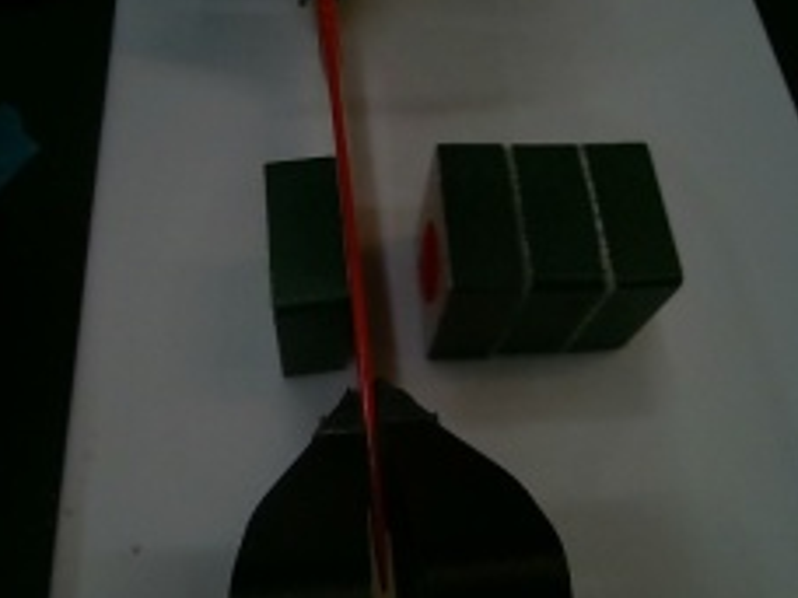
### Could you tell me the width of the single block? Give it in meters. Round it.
0.02 m

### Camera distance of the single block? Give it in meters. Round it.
0.15 m

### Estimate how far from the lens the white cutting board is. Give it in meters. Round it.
0.21 m

